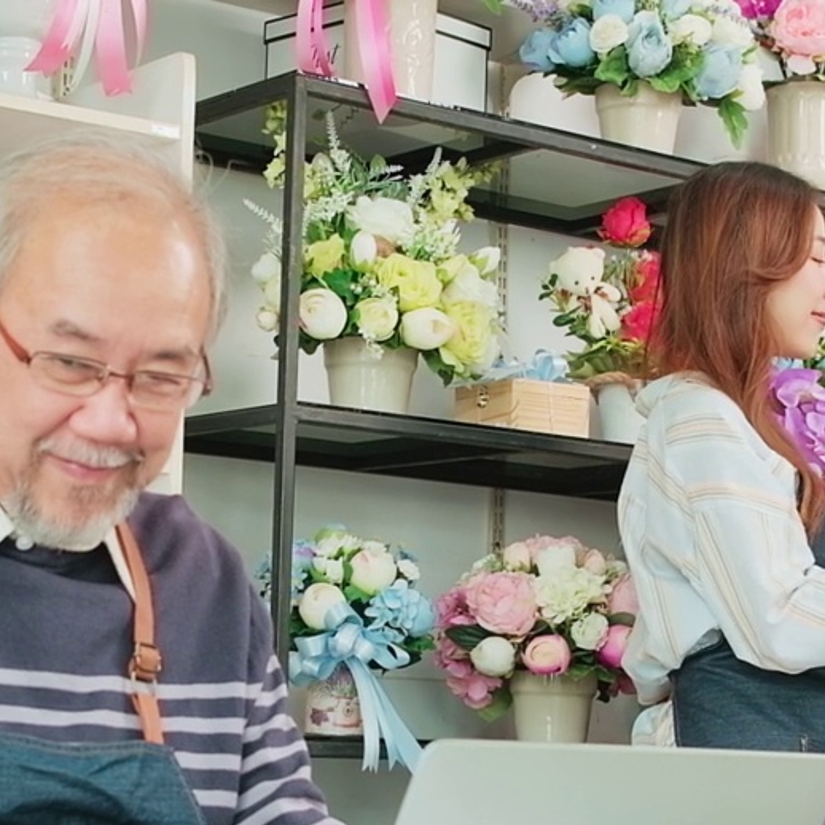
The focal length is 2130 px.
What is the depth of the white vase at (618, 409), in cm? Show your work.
Opposite edges: (618, 382), (618, 443)
Physical size ≈ 9.4 cm
Size in pixels = 443 - 382 = 61 px
Distance = focal length · physical size / size in pixels = 2130 · 9.4 / 61 = 328.2 cm
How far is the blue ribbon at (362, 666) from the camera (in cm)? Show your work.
Opposite edges: (320, 616), (420, 751)
Physical size ≈ 24.0 cm
Size in pixels = √((420 - 320)² + (751 - 616)²) = 168 px
Distance = focal length · physical size / size in pixels = 2130 · 24.0 / 168 = 304.3 cm
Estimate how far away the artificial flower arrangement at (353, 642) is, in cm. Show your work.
Opposite edges: (373, 540), (365, 770)
Physical size ≈ 33.1 cm
Size in pixels = √((373 - 365)² + (770 - 540)²) = 230 px
Distance = focal length · physical size / size in pixels = 2130 · 33.1 / 230 = 306.5 cm
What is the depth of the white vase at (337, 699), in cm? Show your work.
Opposite edges: (338, 670), (337, 737)
Physical size ≈ 9.6 cm
Size in pixels = √((338 - 337)² + (737 - 670)²) = 67 px
Distance = focal length · physical size / size in pixels = 2130 · 9.6 / 67 = 305.2 cm
